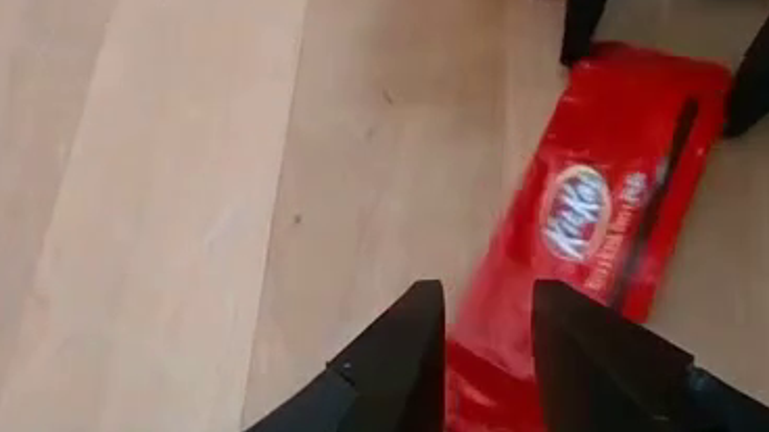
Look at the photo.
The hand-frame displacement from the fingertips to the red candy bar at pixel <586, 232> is 2 cm to the right, 1 cm up and 2 cm forward.
